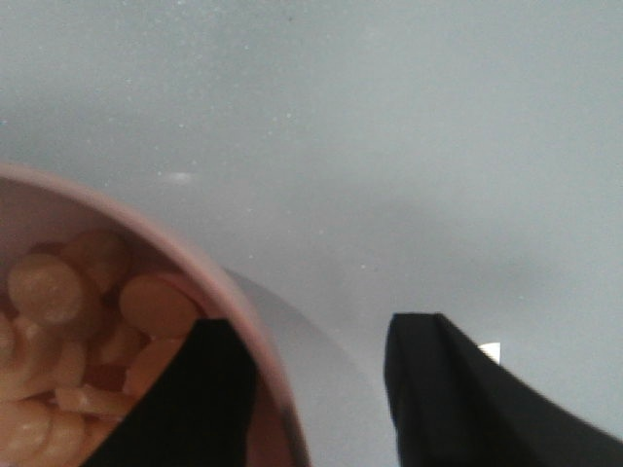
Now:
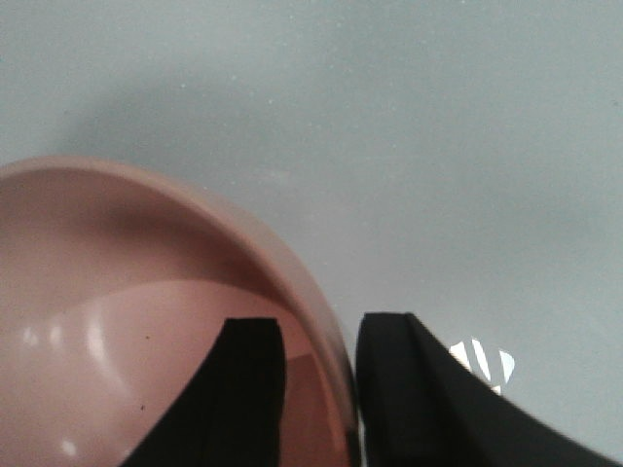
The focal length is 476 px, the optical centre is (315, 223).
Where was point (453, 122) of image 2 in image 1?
[142, 78]
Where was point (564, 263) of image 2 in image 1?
[299, 176]
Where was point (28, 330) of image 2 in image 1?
out of view
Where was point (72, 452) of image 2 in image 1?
out of view
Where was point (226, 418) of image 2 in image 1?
on the gripper
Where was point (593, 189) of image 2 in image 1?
[290, 95]
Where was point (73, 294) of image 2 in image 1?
out of view
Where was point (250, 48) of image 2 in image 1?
out of view
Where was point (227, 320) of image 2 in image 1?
on the gripper
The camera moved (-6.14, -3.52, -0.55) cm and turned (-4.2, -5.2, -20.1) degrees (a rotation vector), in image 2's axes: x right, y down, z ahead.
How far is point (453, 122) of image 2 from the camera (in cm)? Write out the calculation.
Same point in image 1: (142, 78)
Lens distortion: small
Corrected for the turn = (142, 78) rotated by (4.2, 5.2, 20.1) degrees = (250, -1)
Shift in x = 250 - 453 = -203 px
Pixels from centre = 250 - 315 = -65 px
Depth = (focal length · move right - pixels from centre · move ahead) / shift = (476 · (-6.14) - (-65) · (-0.55)) / (-203) = (-2922.64 - 35.75) / (-203) = -2958.39 / (-203) = 14.6 cm
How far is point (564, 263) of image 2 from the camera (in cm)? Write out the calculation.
Same point in image 1: (299, 176)
Lens distortion: small
Corrected for the turn = (299, 176) rotated by (4.2, 5.2, 20.1) degrees = (365, 146)
Shift in x = 365 - 564 = -199 px
Pixels from centre = 365 - 315 = 50 px
Depth = (focal length · move right - pixels from centre · move ahead) / shift = (476 · (-6.14) - 50 · (-0.55)) / (-199) = (-2922.64 - (-27.5)) / (-199) = -2895.14 / (-199) = 14.5 cm
